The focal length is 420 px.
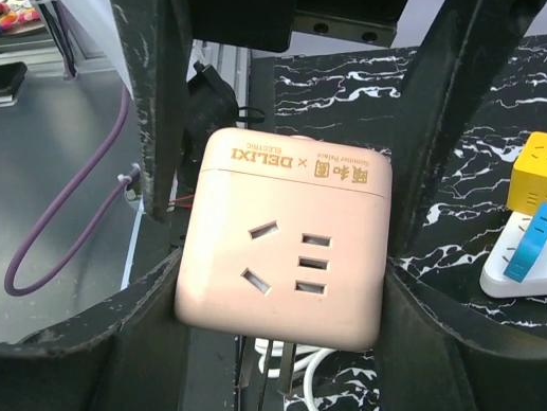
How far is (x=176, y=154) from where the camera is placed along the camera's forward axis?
0.448ft

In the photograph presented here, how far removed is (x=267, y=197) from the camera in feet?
0.375

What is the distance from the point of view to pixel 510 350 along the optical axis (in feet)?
0.195

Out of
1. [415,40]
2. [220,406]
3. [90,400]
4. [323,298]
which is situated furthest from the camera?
[415,40]

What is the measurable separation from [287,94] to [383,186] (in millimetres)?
515

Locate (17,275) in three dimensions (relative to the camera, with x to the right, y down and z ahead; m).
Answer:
(-0.290, 0.080, 0.474)

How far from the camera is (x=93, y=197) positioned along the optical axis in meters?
0.531

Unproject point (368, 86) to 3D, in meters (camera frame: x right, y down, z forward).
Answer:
(0.139, -0.174, 0.599)

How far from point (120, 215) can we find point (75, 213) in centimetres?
5.9

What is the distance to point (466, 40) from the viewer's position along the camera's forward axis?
0.104 meters

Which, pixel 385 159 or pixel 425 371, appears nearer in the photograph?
pixel 425 371

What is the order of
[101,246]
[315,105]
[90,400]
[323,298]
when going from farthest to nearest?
[315,105]
[101,246]
[323,298]
[90,400]

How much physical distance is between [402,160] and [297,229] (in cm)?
4.4

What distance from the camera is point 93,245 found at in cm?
48.9

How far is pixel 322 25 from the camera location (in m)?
0.151

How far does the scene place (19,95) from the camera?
0.682 metres

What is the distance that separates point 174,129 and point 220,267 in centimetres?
4.9

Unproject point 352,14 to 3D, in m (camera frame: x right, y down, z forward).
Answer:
(0.028, -0.068, 0.146)

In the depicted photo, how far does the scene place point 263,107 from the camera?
0.606 meters

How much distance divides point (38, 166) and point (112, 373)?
58.9cm

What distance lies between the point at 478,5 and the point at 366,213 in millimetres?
59

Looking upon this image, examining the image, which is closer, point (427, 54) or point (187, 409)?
point (427, 54)
